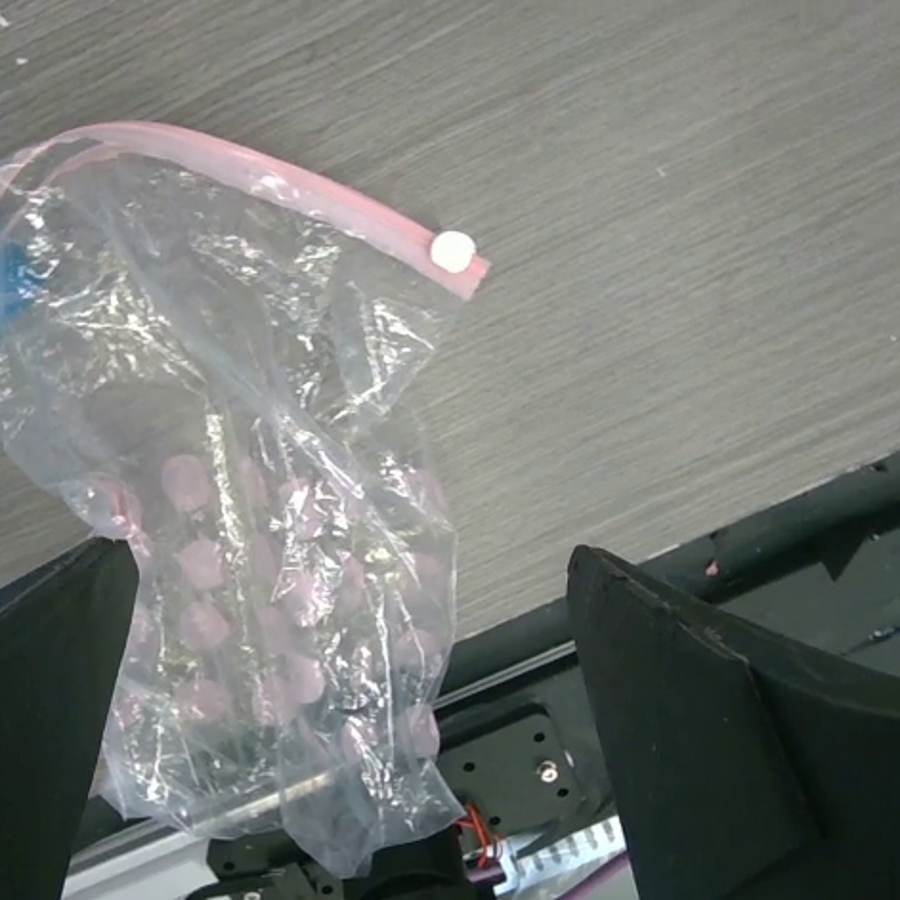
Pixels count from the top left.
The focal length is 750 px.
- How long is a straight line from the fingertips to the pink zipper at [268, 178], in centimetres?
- around 19.4cm
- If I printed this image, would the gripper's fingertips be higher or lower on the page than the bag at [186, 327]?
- lower
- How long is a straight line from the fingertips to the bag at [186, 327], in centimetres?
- around 20.5cm
